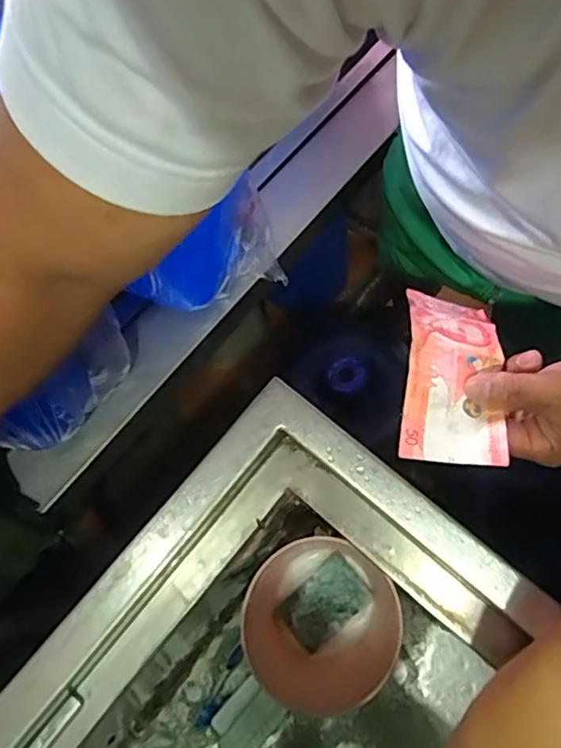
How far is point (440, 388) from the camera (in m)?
0.384
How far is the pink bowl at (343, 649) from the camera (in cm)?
62.8
